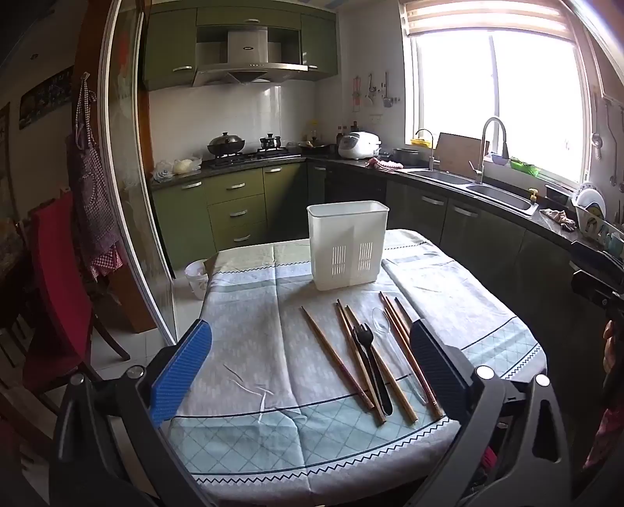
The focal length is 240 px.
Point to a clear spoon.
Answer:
(390, 343)

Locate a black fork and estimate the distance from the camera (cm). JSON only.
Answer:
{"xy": [369, 362], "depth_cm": 31.4}

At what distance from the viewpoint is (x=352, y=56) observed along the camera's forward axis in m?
1.656

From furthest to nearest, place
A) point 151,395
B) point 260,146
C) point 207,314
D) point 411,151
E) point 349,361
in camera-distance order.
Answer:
1. point 260,146
2. point 411,151
3. point 207,314
4. point 349,361
5. point 151,395

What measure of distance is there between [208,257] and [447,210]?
170.1 centimetres

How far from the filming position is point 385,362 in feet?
1.030

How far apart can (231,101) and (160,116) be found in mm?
670

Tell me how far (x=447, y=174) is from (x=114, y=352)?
2.377 m

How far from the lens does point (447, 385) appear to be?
0.207 feet

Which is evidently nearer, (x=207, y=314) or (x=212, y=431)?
(x=212, y=431)

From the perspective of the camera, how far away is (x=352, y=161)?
1560 mm

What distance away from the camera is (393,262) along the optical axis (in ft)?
1.811

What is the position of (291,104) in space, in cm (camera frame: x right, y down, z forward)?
(-18.2, -154.6, 211.5)

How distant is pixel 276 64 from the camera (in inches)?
57.39

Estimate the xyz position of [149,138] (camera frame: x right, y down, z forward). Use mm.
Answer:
(-1376, -1007, 1552)

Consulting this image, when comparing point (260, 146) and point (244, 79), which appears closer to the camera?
point (244, 79)

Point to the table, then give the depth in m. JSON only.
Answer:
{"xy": [249, 312], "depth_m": 0.419}

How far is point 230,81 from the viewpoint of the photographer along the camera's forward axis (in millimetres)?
1654

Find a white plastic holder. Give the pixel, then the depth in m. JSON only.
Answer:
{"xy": [348, 245], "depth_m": 0.428}

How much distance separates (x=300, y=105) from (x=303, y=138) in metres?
0.375

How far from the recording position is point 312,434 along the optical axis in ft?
0.737
